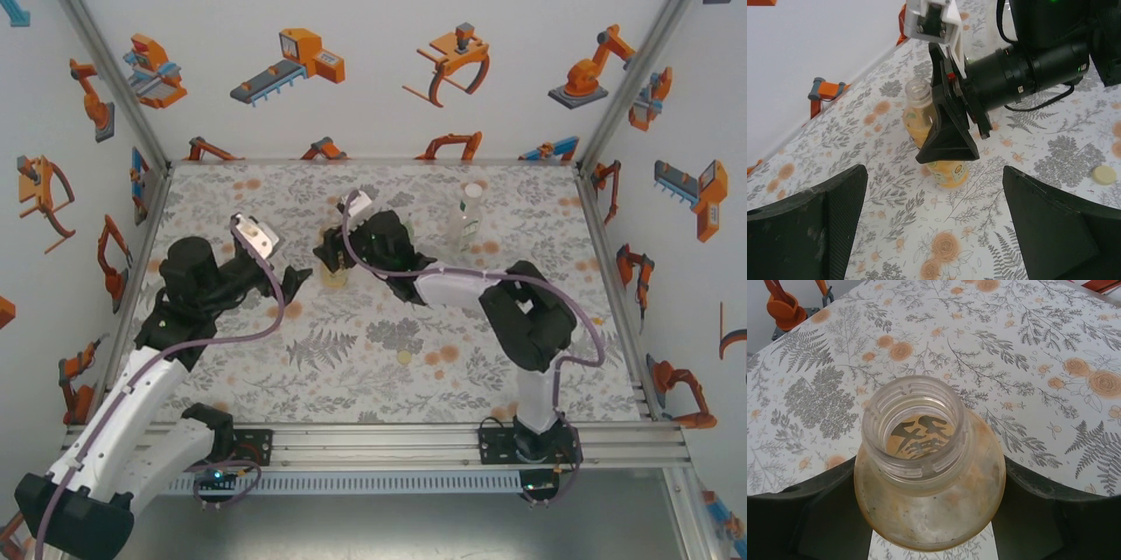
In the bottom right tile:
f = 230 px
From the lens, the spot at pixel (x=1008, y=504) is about 9.6 cm away.
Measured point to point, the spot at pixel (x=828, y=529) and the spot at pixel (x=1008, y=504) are 6.9 cm apart.
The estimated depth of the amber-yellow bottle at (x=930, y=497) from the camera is 9.3 cm.
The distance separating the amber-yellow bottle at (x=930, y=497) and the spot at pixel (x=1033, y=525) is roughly 4.0 cm.
